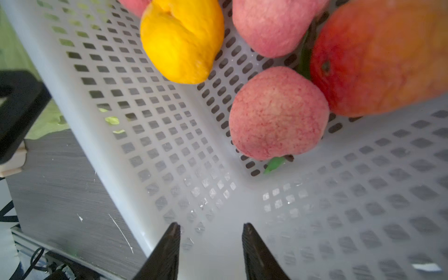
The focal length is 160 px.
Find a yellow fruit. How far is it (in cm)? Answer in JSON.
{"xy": [181, 25], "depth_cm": 11.1}
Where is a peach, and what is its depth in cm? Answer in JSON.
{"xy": [279, 112], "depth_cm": 10.2}
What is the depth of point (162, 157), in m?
0.125
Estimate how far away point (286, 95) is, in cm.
10.1
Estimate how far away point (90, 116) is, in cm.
10.1
